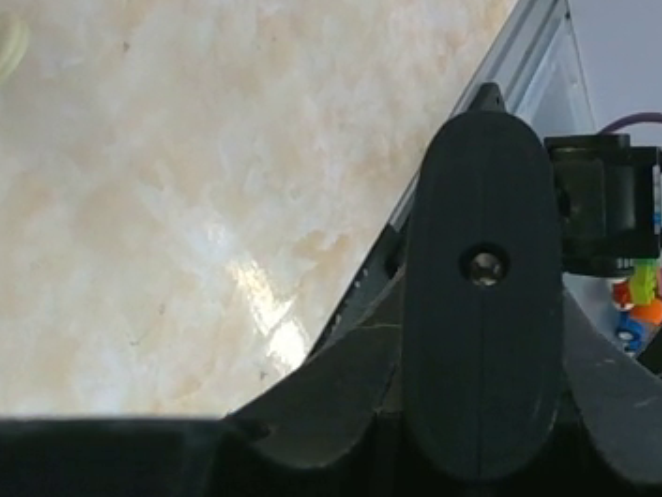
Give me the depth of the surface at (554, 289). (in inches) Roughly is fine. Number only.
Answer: 3
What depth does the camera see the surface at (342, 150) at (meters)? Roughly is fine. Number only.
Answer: 0.45
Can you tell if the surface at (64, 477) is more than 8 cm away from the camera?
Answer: nope
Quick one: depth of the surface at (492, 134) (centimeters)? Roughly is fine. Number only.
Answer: 9
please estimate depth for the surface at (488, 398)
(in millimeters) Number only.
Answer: 74
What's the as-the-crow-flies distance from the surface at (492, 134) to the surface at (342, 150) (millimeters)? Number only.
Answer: 368
